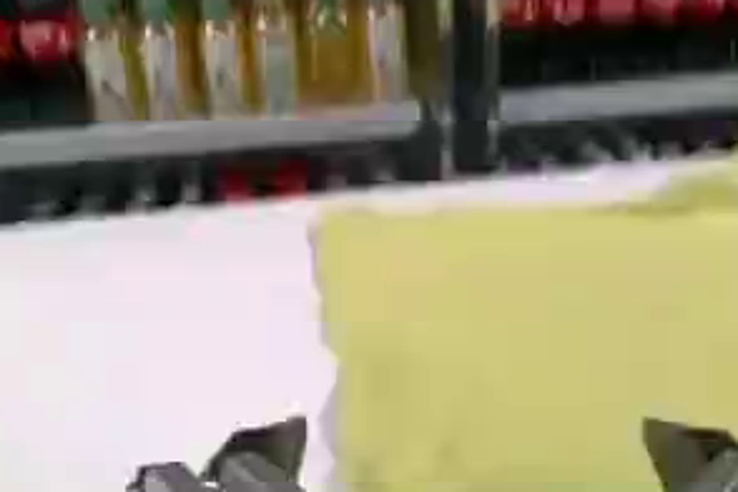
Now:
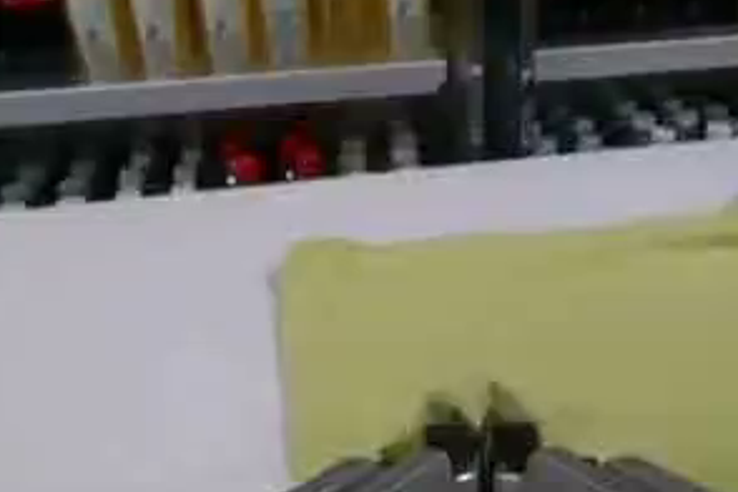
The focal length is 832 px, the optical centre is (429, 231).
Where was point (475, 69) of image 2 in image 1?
[447, 111]
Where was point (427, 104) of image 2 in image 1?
[402, 147]
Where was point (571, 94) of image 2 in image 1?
[535, 134]
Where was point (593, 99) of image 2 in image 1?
[556, 138]
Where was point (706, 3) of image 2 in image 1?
[654, 53]
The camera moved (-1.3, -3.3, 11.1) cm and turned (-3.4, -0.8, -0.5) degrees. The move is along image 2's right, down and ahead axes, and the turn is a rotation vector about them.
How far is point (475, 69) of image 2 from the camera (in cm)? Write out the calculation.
In image 1: (447, 111)
Lens distortion: small
Corrected for the turn = (447, 111) rotated by (3.4, 0.8, 0.5) degrees = (460, 60)
Parallax in x = 460 − 475 = -15 px
Pixels from centre = 460 − 429 = 31 px
Depth = (focal length × move right − pixels from centre × move ahead) / parallax = (832 × (-1.3) − 31 × 11.1) / (-15) = (-1081.6 − 344.1) / (-15) = -1425.7 / (-15) = 95.0 cm
